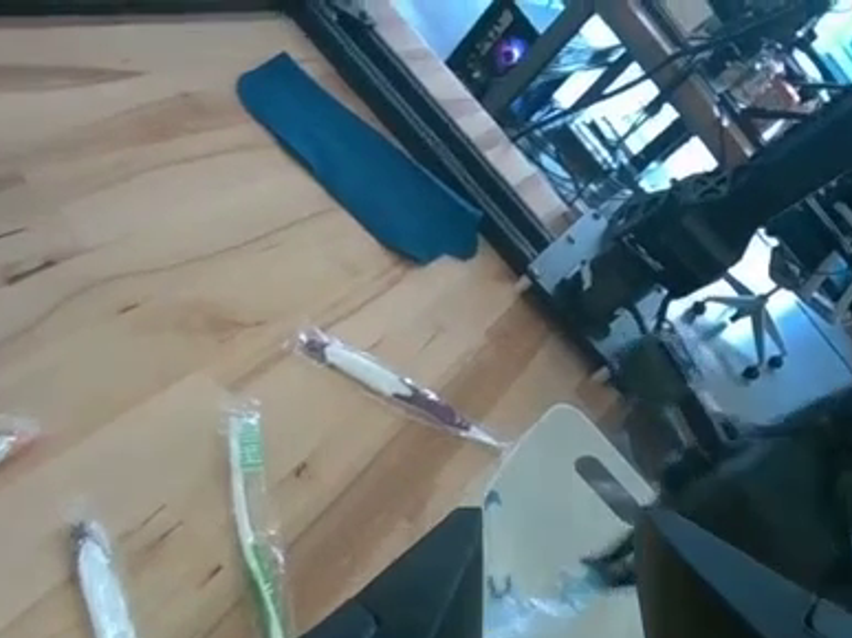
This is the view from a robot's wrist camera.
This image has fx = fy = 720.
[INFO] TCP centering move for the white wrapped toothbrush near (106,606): 16.6 centimetres left, 11.3 centimetres down
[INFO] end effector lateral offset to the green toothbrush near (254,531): 13.1 centimetres left
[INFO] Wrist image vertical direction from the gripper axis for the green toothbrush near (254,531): Down
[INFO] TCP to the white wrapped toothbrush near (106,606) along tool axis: 13.5 centimetres
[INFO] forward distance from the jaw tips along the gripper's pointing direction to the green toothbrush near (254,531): 20.1 centimetres
